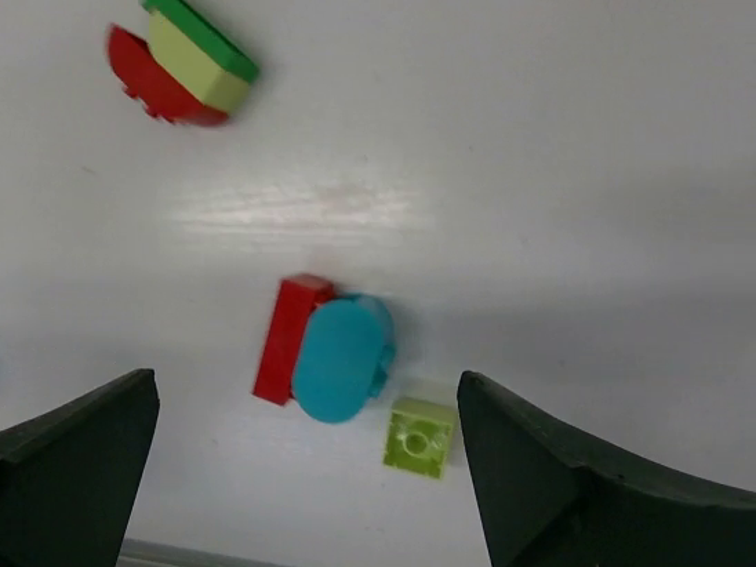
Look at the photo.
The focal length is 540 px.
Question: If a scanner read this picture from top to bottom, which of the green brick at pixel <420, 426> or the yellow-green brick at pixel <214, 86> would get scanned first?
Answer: the yellow-green brick

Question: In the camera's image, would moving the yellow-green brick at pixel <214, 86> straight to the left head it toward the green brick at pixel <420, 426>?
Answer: no

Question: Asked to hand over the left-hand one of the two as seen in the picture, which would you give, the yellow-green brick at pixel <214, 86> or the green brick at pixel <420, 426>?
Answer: the yellow-green brick

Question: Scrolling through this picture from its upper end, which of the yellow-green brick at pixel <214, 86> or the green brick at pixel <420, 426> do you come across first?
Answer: the yellow-green brick

